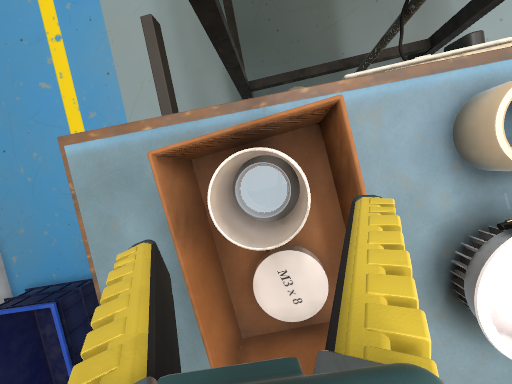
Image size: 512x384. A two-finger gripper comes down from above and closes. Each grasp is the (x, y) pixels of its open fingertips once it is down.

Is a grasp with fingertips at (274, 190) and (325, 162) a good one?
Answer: Yes

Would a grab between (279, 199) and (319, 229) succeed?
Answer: Yes

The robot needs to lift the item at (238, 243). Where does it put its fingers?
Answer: [[284, 212], [308, 229]]

